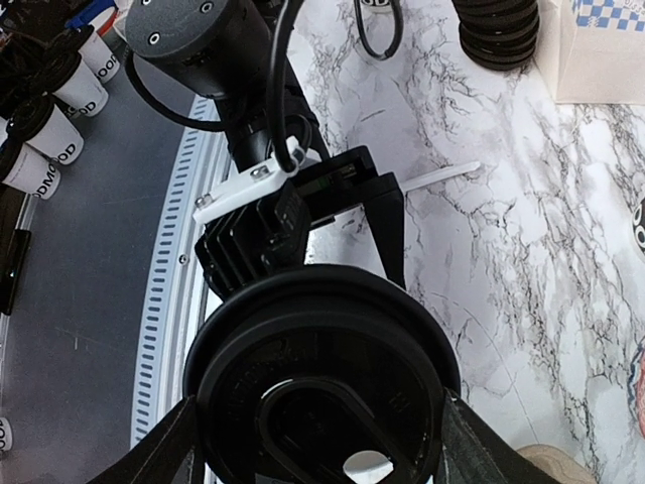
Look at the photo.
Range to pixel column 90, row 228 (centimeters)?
43.0
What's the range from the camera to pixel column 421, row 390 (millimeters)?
85
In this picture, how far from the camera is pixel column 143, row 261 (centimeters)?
37.5
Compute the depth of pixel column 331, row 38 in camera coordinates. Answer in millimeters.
409
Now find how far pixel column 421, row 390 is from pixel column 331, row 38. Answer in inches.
17.6
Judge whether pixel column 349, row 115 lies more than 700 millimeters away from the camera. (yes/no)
No
